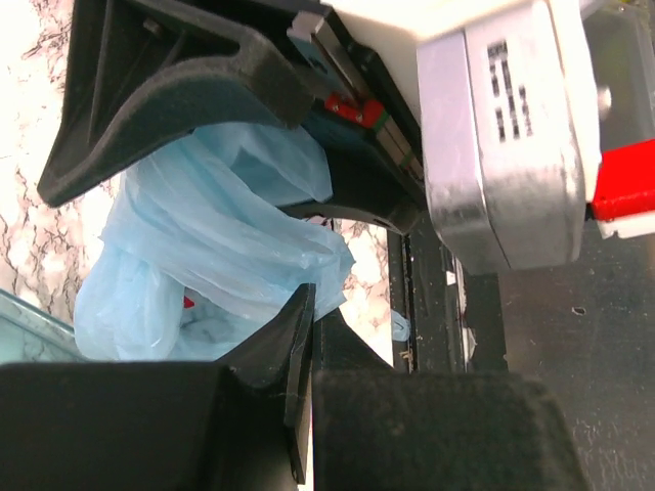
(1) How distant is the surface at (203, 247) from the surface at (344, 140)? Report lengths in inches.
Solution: about 2.6in
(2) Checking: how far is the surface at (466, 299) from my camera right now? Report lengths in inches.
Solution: about 18.7in
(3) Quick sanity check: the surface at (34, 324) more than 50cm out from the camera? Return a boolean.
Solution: false
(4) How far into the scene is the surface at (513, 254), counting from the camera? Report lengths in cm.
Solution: about 8.3cm
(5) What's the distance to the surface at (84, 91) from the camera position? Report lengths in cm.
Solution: about 14.2cm
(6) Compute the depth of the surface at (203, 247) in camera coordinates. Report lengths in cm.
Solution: about 15.1cm
